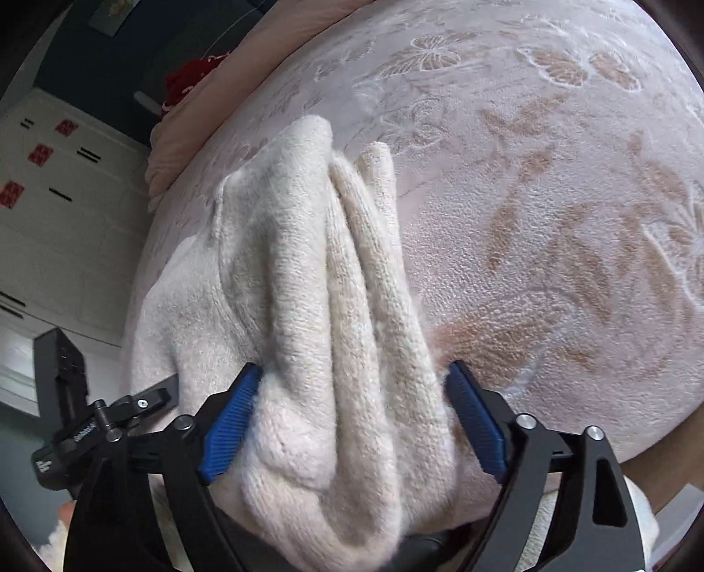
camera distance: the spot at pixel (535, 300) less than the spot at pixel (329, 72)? Yes.
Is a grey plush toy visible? No.
